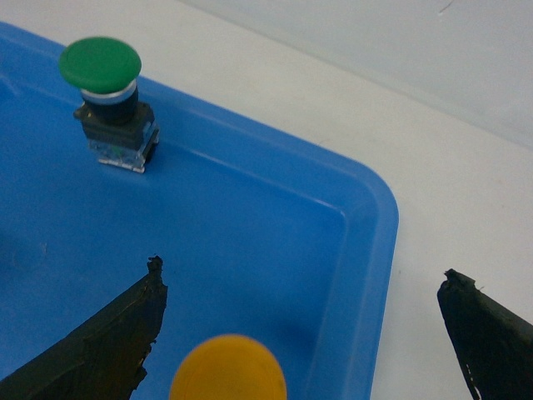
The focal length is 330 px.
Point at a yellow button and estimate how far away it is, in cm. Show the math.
Pixel: (227, 370)
Edges: (179, 367), (280, 367)
Apparent span = 280 - 179 = 101 px
Actual span ~ 3.3 cm
Distance from the camera = focal length * actual span / apparent span = 330 * 3.3 / 101 = 10.8 cm
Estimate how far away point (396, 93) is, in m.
0.322
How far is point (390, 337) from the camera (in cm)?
20.2
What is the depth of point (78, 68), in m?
0.162
